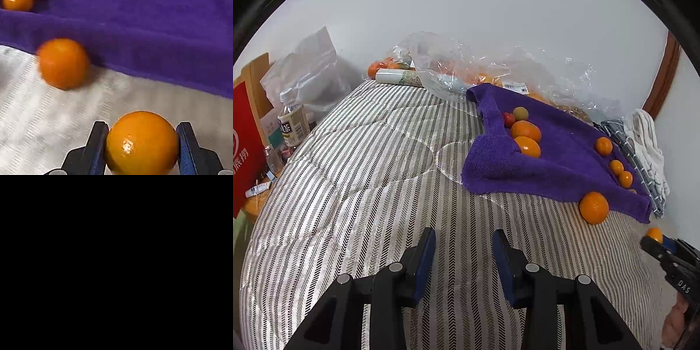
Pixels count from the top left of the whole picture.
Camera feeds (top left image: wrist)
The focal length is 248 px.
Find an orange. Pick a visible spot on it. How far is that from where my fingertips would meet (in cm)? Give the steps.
Where the fingertips would meet: at (144, 134), depth ≈ 12.9 cm
Orange: at (142, 149), depth ≈ 9.7 cm
Forward = object depth - fingertip depth = 9.7 - 12.9 = -3.2 cm
Right of the fingertips ≈ -0.1 cm
Down from the fingertips ≈ -0.2 cm
Total distance = √(forward² + right² + down²) = √((-3.2)² + (-0.1)² + (-0.2)²) = 3.2 cm
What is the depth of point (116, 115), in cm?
17.0
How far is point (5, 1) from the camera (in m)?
0.227
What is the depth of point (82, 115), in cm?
17.0
